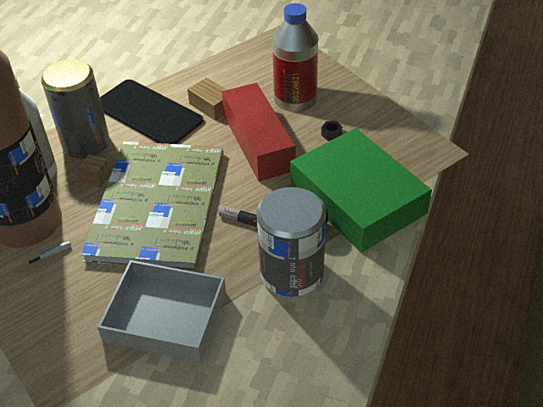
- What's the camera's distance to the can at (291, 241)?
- Roughly 76.1 cm
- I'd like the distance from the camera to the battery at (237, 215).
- Roughly 90.8 cm
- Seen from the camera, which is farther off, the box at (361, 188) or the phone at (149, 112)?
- The phone
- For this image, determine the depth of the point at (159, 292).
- Roughly 84.2 cm
